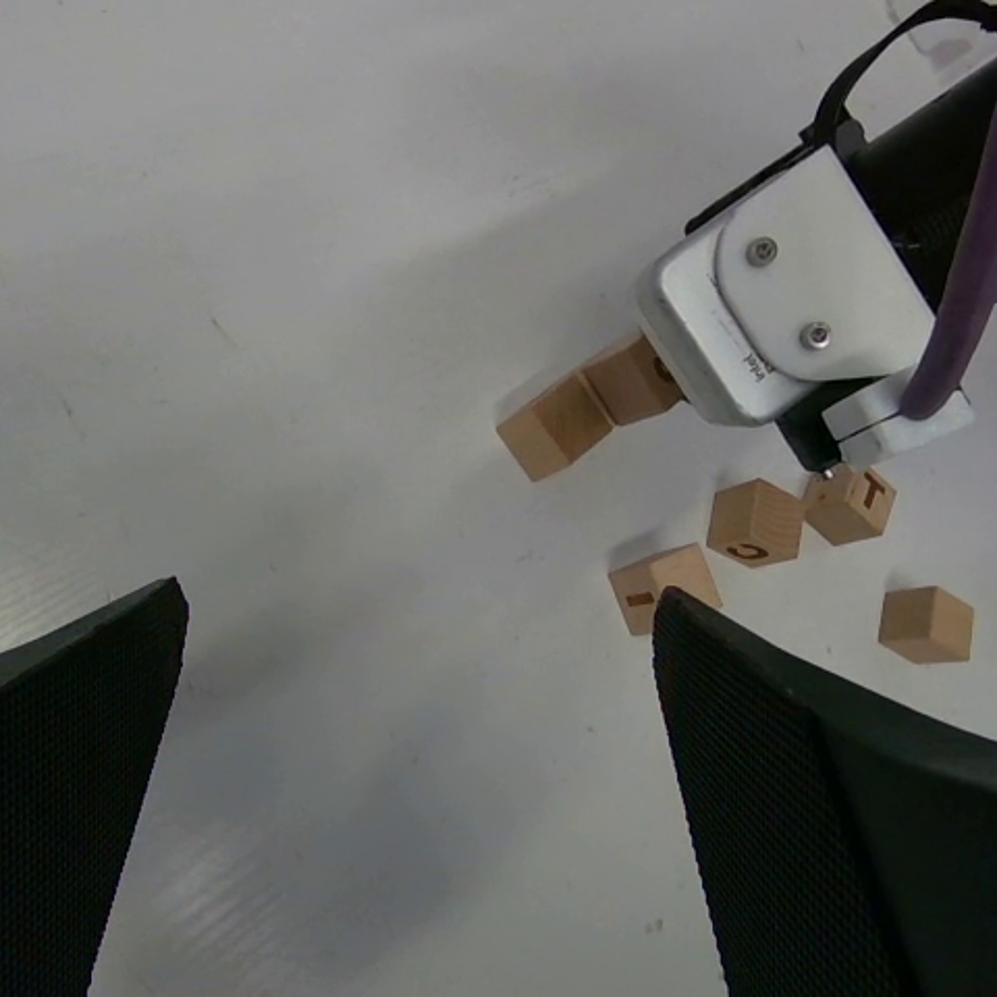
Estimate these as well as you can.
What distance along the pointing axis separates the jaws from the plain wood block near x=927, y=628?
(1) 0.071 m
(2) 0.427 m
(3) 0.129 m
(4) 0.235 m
3
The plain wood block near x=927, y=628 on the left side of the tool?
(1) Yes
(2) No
2
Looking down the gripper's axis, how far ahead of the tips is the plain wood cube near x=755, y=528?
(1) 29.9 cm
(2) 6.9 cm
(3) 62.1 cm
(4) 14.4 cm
4
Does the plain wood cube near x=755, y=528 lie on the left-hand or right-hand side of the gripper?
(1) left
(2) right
2
